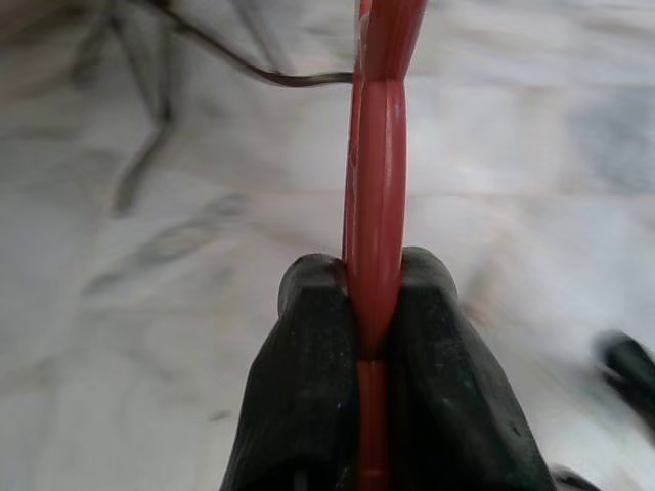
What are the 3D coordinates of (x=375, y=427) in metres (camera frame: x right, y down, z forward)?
(0.007, 0.029, 0.067)

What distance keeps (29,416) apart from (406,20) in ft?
3.407

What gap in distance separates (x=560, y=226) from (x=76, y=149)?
110.7 cm

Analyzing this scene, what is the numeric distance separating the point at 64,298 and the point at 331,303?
990mm

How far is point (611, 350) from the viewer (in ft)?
2.157

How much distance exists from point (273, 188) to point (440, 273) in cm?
79.5

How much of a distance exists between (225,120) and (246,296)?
0.418 m

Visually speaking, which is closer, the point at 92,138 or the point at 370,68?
the point at 370,68

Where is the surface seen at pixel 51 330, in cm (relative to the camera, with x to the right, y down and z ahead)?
(-58.4, 17.9, 85.9)

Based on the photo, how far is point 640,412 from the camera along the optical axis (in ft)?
1.996

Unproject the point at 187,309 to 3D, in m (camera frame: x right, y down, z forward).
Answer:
(-0.282, 0.126, 0.813)

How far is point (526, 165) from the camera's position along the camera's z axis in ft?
2.610

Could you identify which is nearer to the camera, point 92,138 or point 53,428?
point 53,428

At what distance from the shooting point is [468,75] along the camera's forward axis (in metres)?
0.872

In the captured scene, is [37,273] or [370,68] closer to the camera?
[370,68]

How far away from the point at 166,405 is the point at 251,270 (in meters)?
0.297

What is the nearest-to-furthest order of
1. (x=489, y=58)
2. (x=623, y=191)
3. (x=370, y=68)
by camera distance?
(x=370, y=68) → (x=623, y=191) → (x=489, y=58)

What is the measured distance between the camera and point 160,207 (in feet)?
2.944

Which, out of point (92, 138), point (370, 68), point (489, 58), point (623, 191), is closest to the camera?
point (370, 68)

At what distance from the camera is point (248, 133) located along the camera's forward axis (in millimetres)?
915

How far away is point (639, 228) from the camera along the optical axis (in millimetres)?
753

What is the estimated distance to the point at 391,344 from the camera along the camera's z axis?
6.9 centimetres

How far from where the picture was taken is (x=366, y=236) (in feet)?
0.228
